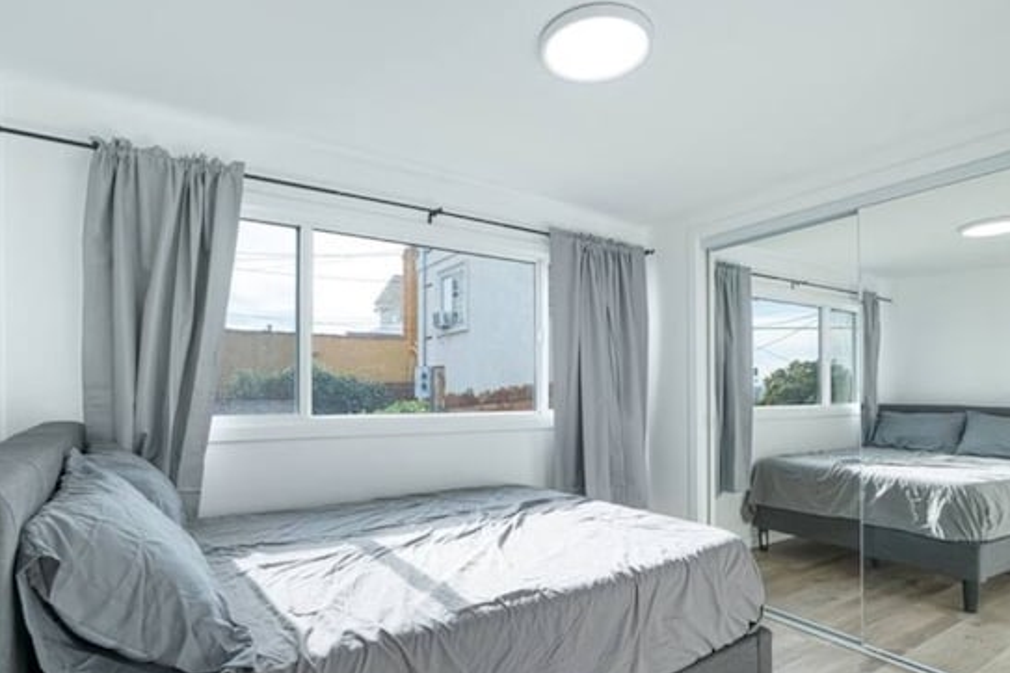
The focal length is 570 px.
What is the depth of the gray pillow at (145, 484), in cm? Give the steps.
Opposite edges: (88, 448), (187, 520)
Physical size ≈ 39.1 cm
Apparent size = √((187 - 88)² + (520 - 448)²) = 122 px
Depth = focal length · physical size / apparent size = 570 · 39.1 / 122 = 182.7 cm
